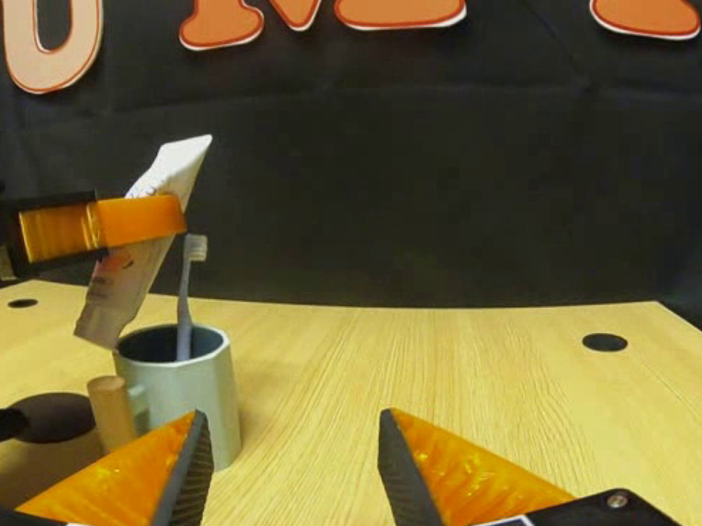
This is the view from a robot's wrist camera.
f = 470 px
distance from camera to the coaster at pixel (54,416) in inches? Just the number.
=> 12.7
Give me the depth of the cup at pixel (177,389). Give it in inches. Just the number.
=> 9.9
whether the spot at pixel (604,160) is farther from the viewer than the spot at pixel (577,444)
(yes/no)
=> Yes
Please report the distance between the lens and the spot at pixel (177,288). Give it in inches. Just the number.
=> 28.3
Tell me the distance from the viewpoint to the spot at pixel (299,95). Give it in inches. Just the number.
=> 21.2
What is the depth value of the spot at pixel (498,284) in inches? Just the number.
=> 24.0
